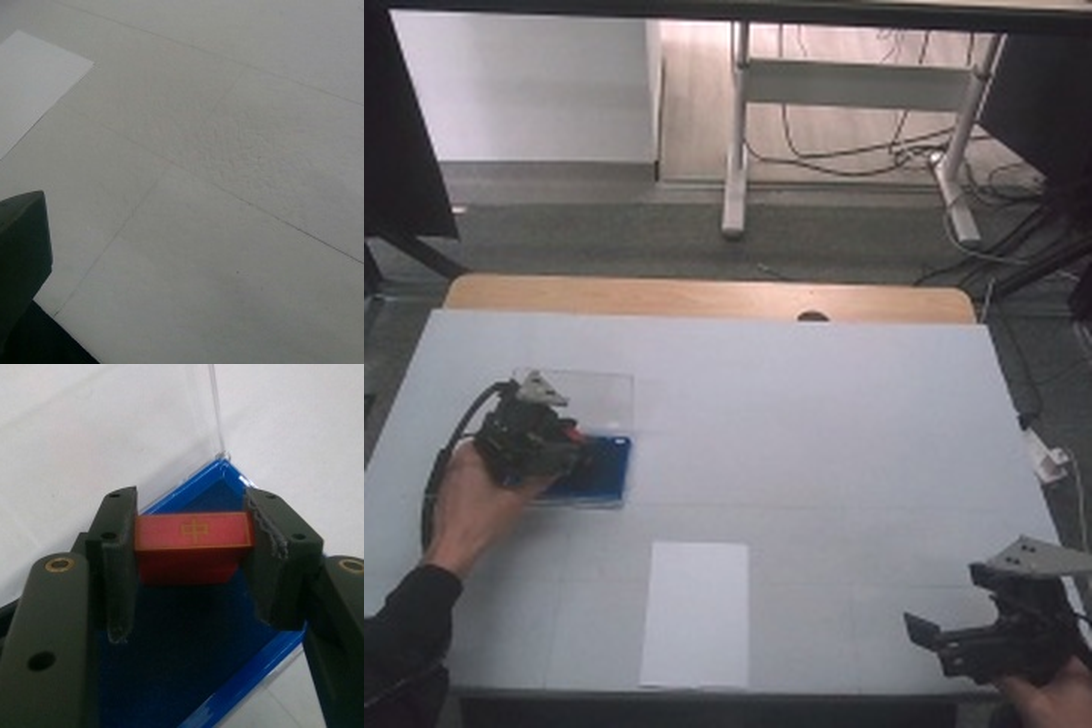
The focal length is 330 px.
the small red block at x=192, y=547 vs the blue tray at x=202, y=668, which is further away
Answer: blue tray
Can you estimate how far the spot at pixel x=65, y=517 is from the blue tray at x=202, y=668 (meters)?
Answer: 0.096
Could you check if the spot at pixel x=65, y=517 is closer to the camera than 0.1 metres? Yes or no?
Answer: No.
